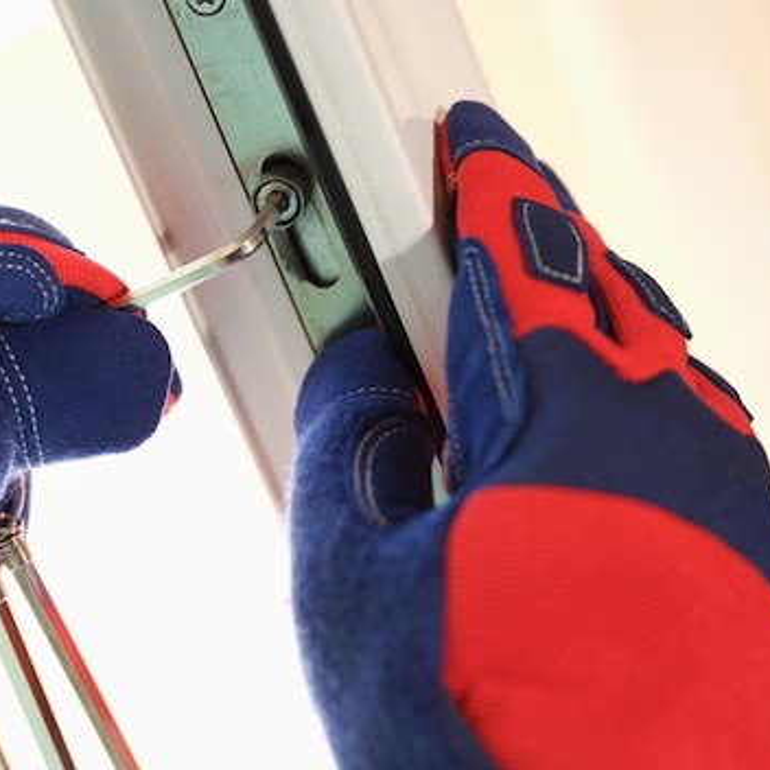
Jaw opening for the metal tool @ (224, 254)? Report lengths in centimetres. Tell me briefly. The width across the metal tool @ (224, 254) works out to 0.4 centimetres.
Please tell me the depth of the metal tool @ (224, 254) as seen from the camera. Report lengths in centimetres. Tell me briefly. The distance between the lens and the metal tool @ (224, 254) is 36.0 centimetres.
